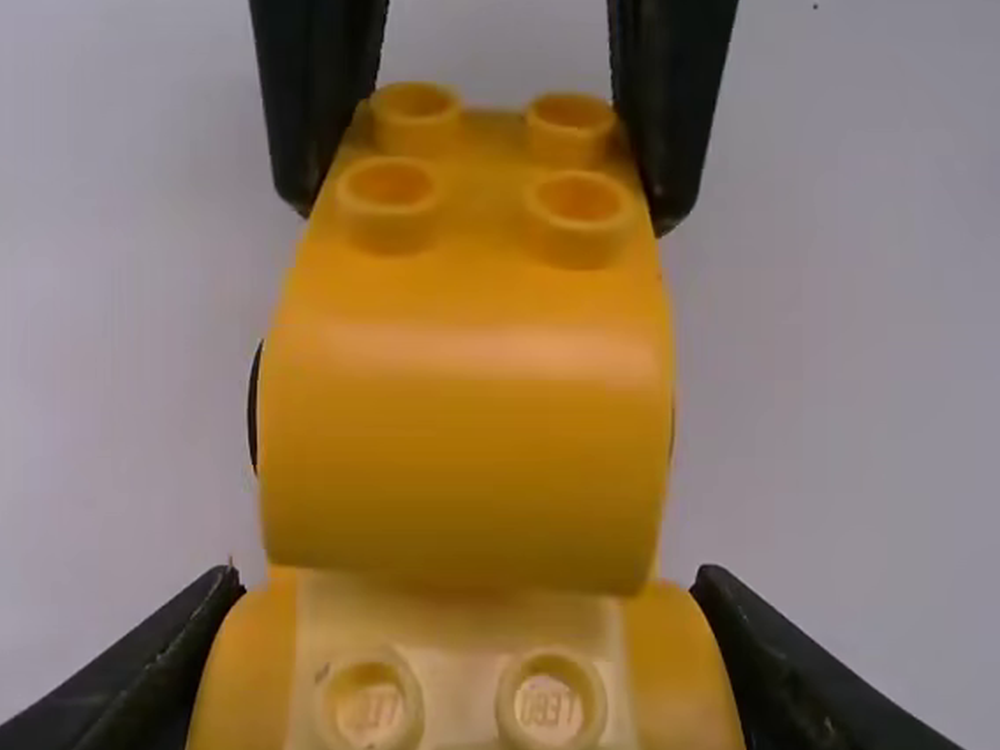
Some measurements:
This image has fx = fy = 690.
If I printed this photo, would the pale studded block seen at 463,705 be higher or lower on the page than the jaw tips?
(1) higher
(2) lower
2

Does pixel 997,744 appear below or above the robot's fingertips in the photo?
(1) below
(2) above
1

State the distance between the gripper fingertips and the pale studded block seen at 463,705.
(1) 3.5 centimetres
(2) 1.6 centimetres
1

